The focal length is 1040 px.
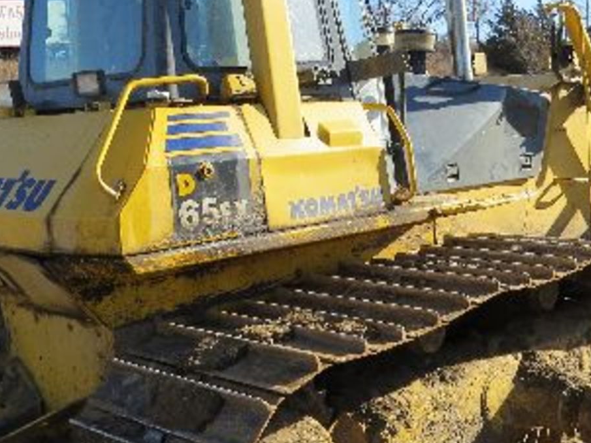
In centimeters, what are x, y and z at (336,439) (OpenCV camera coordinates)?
(15, 78, 372)

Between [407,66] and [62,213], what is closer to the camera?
[62,213]

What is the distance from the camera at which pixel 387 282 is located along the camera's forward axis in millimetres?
3946

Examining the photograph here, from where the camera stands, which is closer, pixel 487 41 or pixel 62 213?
pixel 62 213

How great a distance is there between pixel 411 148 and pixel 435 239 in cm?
42

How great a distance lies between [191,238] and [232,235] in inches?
6.8

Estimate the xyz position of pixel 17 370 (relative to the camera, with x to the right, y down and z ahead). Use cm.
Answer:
(-124, 67, 469)

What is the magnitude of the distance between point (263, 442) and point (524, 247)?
165 centimetres

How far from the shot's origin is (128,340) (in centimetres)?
388

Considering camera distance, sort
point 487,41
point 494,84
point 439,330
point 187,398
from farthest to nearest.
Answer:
point 487,41
point 494,84
point 439,330
point 187,398

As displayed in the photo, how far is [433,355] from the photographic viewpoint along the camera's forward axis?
4.10 metres

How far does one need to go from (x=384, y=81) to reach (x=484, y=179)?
878 millimetres

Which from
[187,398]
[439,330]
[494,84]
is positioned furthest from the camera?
[494,84]

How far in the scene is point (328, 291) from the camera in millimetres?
3908

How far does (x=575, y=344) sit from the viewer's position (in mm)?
4614

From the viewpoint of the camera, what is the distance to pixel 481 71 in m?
6.30

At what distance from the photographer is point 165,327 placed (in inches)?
147

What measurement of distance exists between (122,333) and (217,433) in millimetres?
881

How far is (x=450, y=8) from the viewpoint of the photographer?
527 cm

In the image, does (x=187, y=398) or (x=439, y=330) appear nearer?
(x=187, y=398)

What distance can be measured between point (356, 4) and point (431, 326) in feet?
5.87

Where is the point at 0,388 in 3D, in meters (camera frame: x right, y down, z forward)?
(-1.31, 0.74, 4.66)

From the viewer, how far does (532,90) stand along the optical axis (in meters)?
5.64
